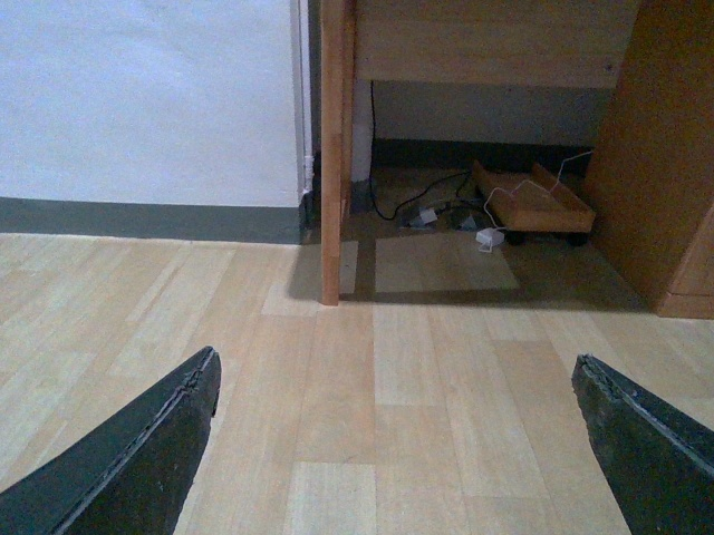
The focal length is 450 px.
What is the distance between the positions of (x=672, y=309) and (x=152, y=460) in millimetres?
1164

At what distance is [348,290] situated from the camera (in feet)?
3.468

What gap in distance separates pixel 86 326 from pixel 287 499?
59.7 centimetres

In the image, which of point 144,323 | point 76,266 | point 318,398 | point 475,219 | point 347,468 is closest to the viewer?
point 347,468

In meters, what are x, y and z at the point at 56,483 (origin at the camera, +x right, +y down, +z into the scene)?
(-0.042, 0.029, 0.061)

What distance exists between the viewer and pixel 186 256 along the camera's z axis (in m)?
1.180

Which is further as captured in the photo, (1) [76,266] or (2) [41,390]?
(1) [76,266]

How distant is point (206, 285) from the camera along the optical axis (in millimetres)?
1060

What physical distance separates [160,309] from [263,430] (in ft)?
1.407

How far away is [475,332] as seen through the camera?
934 millimetres

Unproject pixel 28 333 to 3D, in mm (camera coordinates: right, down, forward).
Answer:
(-662, 121, 890)

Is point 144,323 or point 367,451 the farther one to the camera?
point 144,323

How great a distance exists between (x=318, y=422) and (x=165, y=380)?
2.211 ft

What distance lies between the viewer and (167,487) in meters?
0.079

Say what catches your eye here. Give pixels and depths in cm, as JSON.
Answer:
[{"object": "pale plank floor", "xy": [424, 368], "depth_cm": 83.9}]

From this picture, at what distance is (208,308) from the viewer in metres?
0.984

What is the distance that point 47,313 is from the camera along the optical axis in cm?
94.9

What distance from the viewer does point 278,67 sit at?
103.0 centimetres
